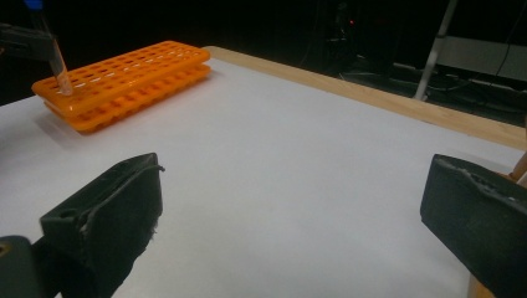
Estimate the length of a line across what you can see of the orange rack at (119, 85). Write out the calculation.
Real size ≈ 22.3 cm
Edge pixels: (52, 110), (201, 62)
Apparent size = √((201 - 52)² + (110 - 62)²) = 157 px
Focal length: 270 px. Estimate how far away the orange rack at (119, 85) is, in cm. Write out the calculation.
Depth = focal length · real size / apparent size = 270 · 22.3 / 157 = 38.4 cm
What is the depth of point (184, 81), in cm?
45.0
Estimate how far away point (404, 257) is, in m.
0.216
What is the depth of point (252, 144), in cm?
33.9
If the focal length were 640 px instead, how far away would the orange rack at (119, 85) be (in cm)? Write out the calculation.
Depth = focal length · real size / apparent size = 640 · 22.3 / 157 = 90.9 cm
